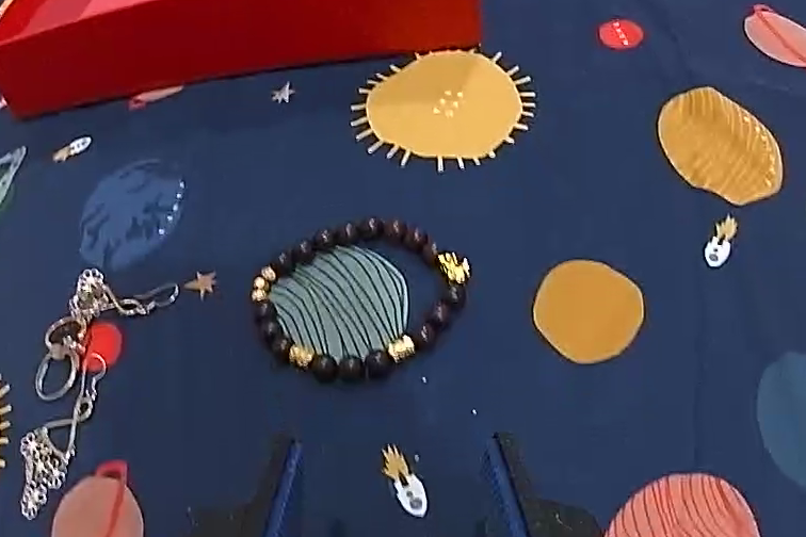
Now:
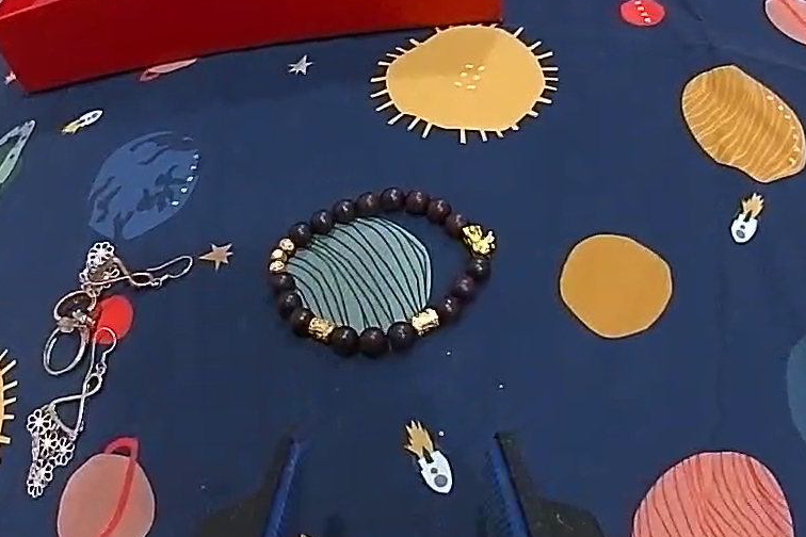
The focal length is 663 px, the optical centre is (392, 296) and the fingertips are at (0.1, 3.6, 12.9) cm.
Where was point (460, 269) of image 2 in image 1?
[436, 297]
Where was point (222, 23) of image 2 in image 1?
[208, 51]
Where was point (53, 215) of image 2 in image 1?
[44, 242]
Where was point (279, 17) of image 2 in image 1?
[263, 45]
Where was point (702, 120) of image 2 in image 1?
[677, 144]
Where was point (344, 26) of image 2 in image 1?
[326, 53]
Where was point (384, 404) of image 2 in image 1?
[364, 428]
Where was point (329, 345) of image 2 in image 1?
[310, 372]
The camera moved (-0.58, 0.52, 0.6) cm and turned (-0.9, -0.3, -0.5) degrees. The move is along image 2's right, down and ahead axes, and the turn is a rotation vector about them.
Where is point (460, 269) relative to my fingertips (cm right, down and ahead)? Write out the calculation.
Match in image 1: (436, 297)
Lens distortion: small
Corrected for the turn = (436, 297) rotated by (0.9, 0.3, 0.5) degrees = (440, 287)
Disparity in x = 440 - 460 = -20 px
Pixels from centre = 440 - 392 = 48 px
Depth = (focal length × move right - pixels from centre × move ahead) / disparity = (663 × (-0.58) - 48 × 0.6) / (-20) = (-384.54 - 28.8) / (-20) = -413.34 / (-20) = 20.7 cm
Right of the camera = (x - centre x) × depth / focal length = (460 - 392) × 20.7 / 663 = 2.1 cm
Down from the camera = (y - centre y) × depth / focal length = (269 - 296) × 20.7 / 663 = -0.8 cm
Offset = (right, down, depth) - fingertips = (2.1, -0.8, 20.7) - (0.1, 3.6, 12.9) = (2.0, -4.4, 7.8) cm
Between the fingers? no
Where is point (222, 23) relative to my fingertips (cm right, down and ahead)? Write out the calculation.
Match in image 1: (208, 51)
Lens distortion: too large to triangulate
Depth ≈ 26.3 cm
Right of the camera ≈ -7.4 cm
Down from the camera ≈ -11.8 cm
Offset = (right, down, depth) - fingertips = (-7.4, -11.8, 26.3) - (0.1, 3.6, 12.9) = (-7.5, -15.4, 13.4) cm
Between the fingers? no
